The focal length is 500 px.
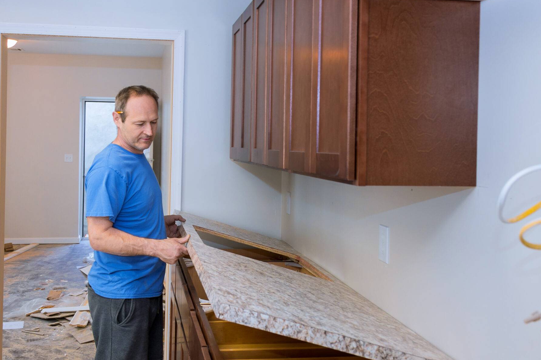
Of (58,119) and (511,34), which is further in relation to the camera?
(58,119)

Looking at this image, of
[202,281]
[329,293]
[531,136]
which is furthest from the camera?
[329,293]

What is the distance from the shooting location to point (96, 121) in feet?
23.3

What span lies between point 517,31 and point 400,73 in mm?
264

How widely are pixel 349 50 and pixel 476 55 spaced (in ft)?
1.09

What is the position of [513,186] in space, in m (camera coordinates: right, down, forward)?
(0.57, 0.01, 1.23)

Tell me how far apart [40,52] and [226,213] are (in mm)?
4674

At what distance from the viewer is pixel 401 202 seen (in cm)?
169

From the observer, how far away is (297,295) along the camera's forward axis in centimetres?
163

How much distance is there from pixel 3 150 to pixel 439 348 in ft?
8.25

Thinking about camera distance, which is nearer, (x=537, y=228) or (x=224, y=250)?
(x=537, y=228)

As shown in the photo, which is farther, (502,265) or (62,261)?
(62,261)

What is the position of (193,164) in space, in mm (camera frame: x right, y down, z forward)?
(-475, -99, 3052)

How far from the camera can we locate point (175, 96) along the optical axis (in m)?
2.98

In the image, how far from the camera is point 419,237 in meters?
1.59

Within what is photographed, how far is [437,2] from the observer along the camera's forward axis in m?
1.22

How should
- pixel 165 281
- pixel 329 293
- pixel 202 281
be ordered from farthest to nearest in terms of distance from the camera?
pixel 165 281 → pixel 329 293 → pixel 202 281

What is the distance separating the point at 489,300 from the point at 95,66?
6.30 meters

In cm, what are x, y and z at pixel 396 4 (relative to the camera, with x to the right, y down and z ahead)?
(30, -42, 120)

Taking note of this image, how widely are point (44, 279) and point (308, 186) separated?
147 inches

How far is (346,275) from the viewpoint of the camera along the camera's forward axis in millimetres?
2146

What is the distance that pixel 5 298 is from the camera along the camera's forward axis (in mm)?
4575

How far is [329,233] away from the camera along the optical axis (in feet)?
7.78
